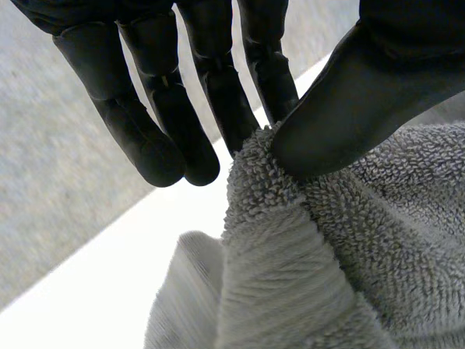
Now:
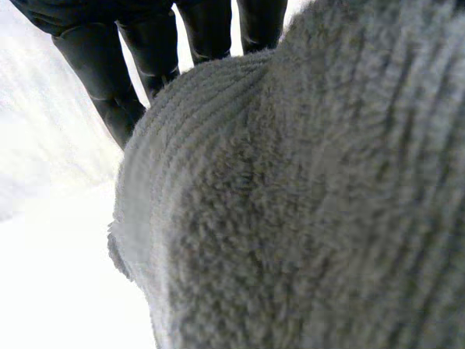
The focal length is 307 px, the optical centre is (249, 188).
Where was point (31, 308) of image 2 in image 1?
[137, 292]
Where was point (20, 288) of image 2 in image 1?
[122, 279]
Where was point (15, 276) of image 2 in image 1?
[115, 271]
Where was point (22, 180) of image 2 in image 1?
[96, 191]
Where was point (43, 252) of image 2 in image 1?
[132, 247]
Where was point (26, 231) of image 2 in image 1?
[113, 235]
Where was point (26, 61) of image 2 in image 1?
[65, 79]
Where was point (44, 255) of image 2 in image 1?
[134, 248]
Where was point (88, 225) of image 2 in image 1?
[164, 213]
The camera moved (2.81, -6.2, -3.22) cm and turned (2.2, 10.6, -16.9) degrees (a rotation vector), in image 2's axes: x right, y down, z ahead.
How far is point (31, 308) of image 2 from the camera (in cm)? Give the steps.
In image 1: (137, 292)
Lens distortion: small
Corrected for the turn = (137, 292) rotated by (-2.2, -10.6, 16.9) degrees = (34, 266)
Shift in y = 266 - 308 = -42 px
Pixels from centre = 266 - 188 = 78 px
Depth = (focal length · move down - pixels from centre · move ahead) / shift = (307 · (-6.2) - 78 · (-3.22)) / (-42) = (-1903.4 - (-251.16)) / (-42) = -1652.24 / (-42) = 39.3 cm
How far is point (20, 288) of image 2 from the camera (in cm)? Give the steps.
In image 1: (122, 279)
Lens distortion: small
Corrected for the turn = (122, 279) rotated by (-2.2, -10.6, 16.9) degrees = (21, 248)
Shift in y = 248 - 288 = -40 px
Pixels from centre = 248 - 188 = 60 px
Depth = (focal length · move down - pixels from centre · move ahead) / shift = (307 · (-6.2) - 60 · (-3.22)) / (-40) = (-1903.4 - (-193.2)) / (-40) = -1710.2 / (-40) = 42.8 cm
